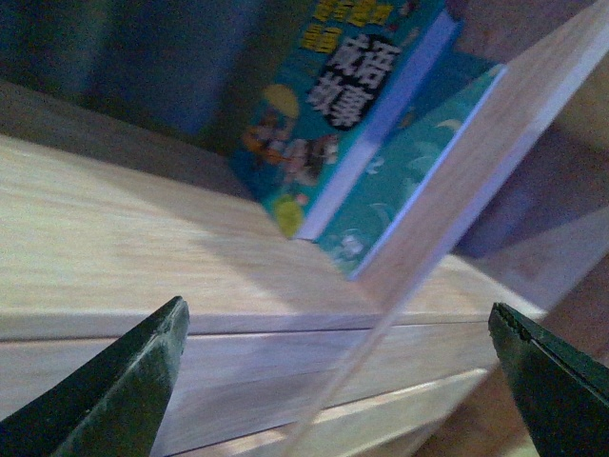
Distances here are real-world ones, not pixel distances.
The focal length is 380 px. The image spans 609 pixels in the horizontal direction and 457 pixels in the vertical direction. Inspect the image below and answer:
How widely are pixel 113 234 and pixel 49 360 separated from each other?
0.09 meters

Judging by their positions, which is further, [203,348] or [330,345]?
[330,345]

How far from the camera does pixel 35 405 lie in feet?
0.21

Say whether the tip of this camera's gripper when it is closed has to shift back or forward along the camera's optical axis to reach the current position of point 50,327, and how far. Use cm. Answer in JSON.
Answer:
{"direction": "forward", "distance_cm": 6.9}

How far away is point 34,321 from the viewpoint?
0.17 meters

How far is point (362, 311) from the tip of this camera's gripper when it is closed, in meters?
0.23

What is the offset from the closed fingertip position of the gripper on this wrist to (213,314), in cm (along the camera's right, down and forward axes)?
(-6.3, 2.6, 12.3)

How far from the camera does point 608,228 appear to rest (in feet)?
2.34

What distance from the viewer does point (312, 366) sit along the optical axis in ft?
1.08

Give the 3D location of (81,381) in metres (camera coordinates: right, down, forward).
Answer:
(-0.040, 0.027, 0.068)

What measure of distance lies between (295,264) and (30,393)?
203 mm

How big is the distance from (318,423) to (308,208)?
245mm

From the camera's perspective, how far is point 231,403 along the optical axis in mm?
293

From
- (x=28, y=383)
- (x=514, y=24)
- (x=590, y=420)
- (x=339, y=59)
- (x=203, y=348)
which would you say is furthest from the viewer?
(x=339, y=59)

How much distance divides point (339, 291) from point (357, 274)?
37 mm

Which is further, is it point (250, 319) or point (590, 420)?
point (250, 319)

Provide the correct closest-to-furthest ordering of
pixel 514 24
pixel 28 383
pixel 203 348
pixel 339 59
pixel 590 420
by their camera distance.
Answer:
pixel 590 420
pixel 28 383
pixel 203 348
pixel 514 24
pixel 339 59

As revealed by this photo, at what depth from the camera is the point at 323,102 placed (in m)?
0.37

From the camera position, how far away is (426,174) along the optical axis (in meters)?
0.32

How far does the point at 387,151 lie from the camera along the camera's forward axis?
349 millimetres

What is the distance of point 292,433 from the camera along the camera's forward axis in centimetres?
40.3

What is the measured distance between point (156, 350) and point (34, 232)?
0.17 metres

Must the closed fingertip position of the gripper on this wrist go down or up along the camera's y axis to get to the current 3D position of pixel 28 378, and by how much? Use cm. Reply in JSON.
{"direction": "down", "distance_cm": 4.7}

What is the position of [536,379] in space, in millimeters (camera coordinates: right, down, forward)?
(52, 32, 84)

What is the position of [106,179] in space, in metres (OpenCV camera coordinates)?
(-0.155, -0.043, 0.295)

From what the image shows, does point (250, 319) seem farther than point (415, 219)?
No

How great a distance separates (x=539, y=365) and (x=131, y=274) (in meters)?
0.20
